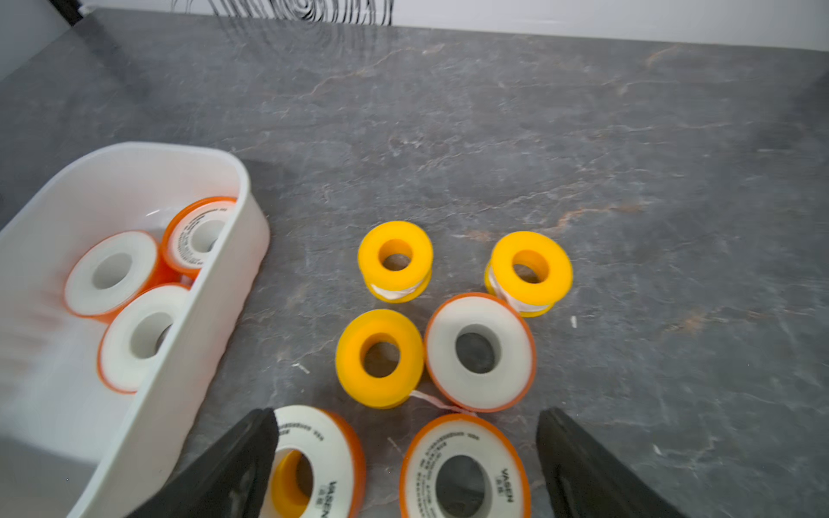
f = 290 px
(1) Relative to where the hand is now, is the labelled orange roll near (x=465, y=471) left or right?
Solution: right
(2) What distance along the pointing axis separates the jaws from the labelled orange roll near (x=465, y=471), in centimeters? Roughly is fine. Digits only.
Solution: 4
